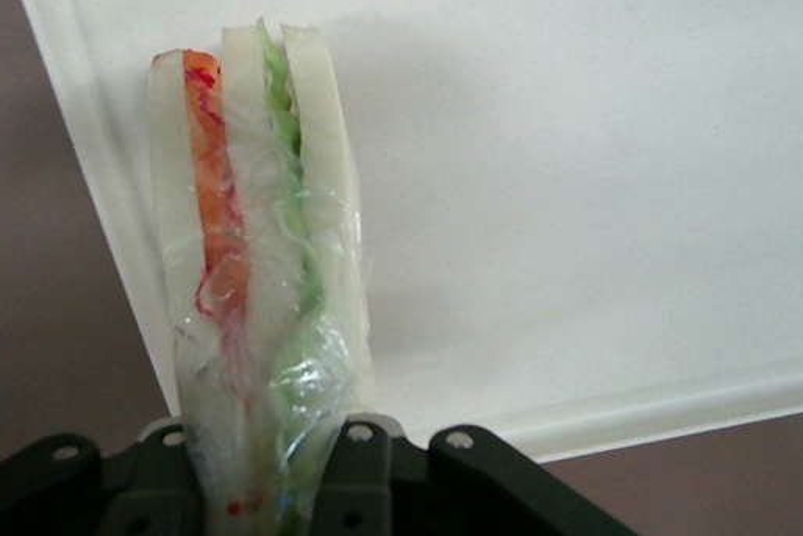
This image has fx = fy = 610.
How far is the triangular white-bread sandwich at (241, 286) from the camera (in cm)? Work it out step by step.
True span ≈ 4.3 cm
Endpoints: (167, 294), (360, 275)
Apparent span = √((360 − 167)² + (294 − 275)²) = 194 px
Depth = focal length × true span / apparent span = 610 × 4.3 / 194 = 13.5 cm
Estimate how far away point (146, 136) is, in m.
0.222
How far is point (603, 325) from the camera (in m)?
0.254
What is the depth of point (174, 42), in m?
0.212
